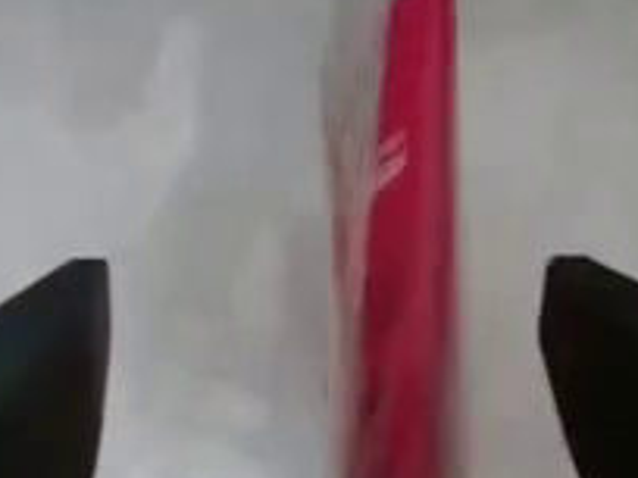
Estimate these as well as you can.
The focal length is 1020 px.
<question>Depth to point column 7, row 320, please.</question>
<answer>3.5 inches.</answer>
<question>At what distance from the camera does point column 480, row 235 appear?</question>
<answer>10.7 inches.</answer>
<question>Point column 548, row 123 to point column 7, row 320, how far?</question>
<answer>9.6 inches.</answer>
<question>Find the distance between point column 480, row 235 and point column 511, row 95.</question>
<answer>2.6 inches.</answer>
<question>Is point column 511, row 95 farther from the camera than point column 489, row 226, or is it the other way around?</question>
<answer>Point column 511, row 95.</answer>
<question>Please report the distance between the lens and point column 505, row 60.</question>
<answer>13.0 inches.</answer>
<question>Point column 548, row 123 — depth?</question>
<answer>12.2 inches.</answer>
